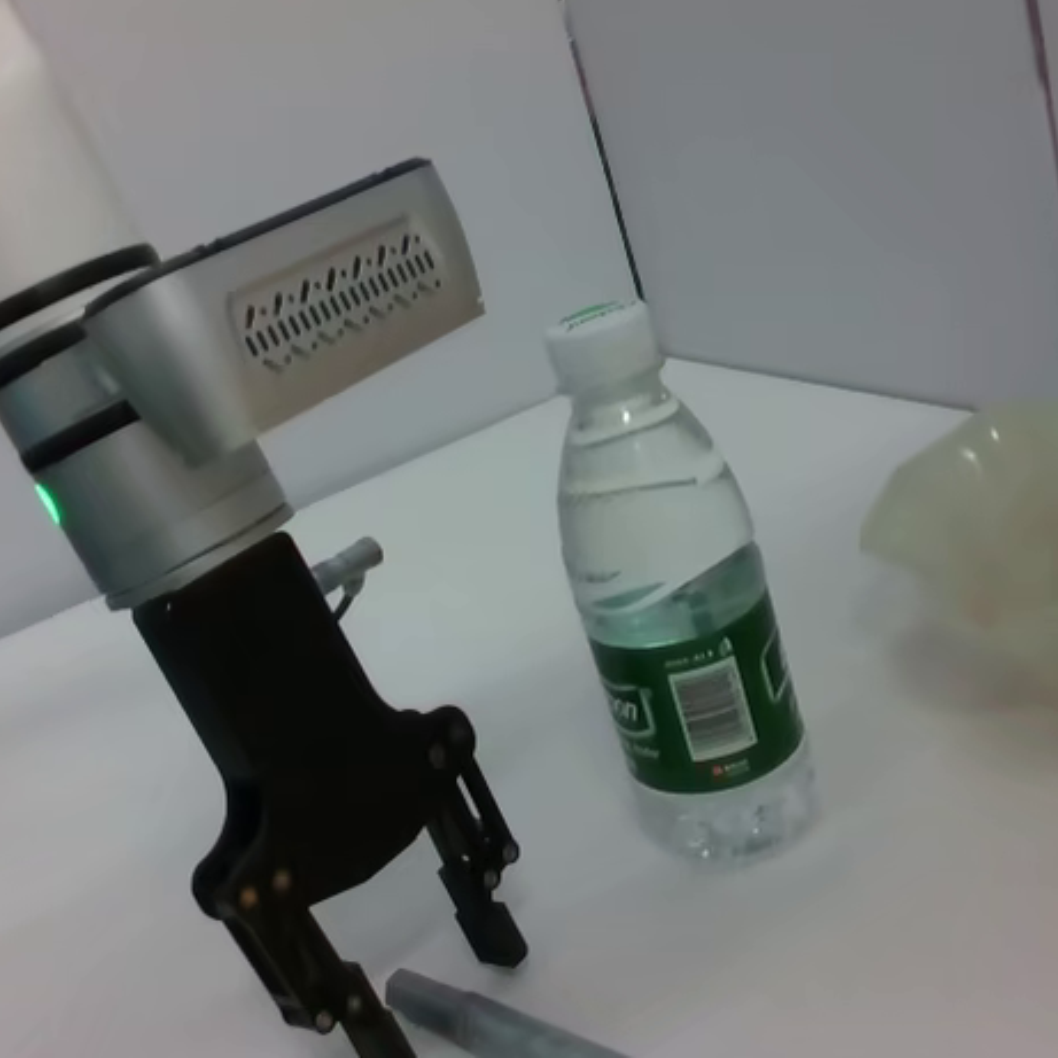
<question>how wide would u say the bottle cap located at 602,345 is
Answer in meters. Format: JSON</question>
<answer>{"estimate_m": 0.031}</answer>
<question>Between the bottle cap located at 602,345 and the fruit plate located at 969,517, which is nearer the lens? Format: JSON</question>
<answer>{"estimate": "bottle cap"}</answer>
